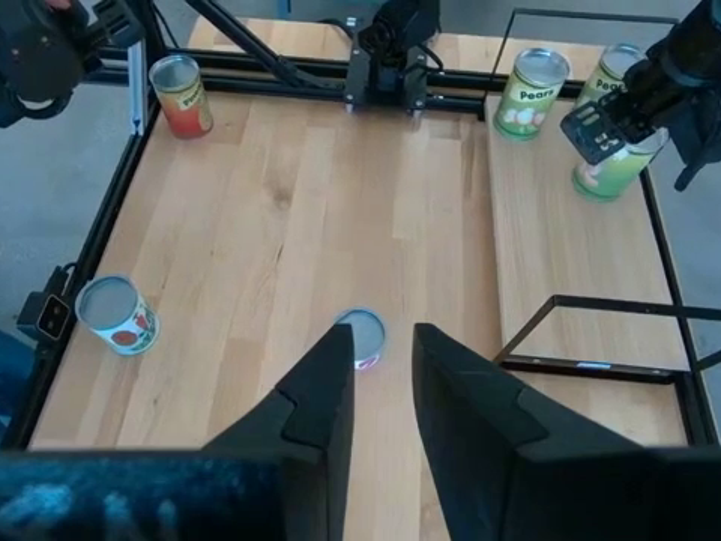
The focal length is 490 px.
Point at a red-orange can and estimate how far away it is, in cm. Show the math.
Position in the image: (174, 72)
Edges: (168, 58), (199, 136)
Size in pixels = sqrt((199 - 168)**2 + (136 - 58)**2) = 84 px
Real size ~ 11.5 cm
Depth = focal length * real size / size in pixels = 490 * 11.5 / 84 = 67.1 cm
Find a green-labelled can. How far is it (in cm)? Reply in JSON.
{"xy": [601, 181], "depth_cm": 61.4}
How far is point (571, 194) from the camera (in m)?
0.636
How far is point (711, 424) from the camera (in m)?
0.518
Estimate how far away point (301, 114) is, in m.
0.774
